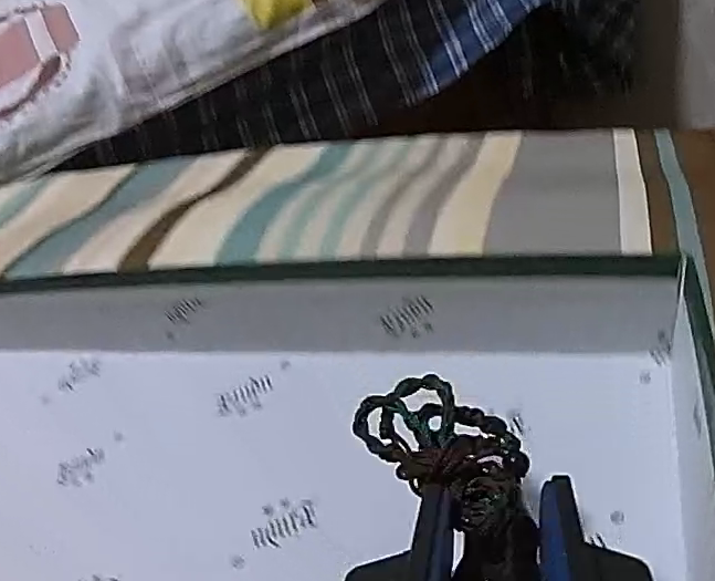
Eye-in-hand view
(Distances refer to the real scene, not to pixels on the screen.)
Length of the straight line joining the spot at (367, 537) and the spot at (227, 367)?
approximately 0.080 m
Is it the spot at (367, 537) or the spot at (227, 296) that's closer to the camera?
the spot at (367, 537)
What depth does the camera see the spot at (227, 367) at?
approximately 0.217 m
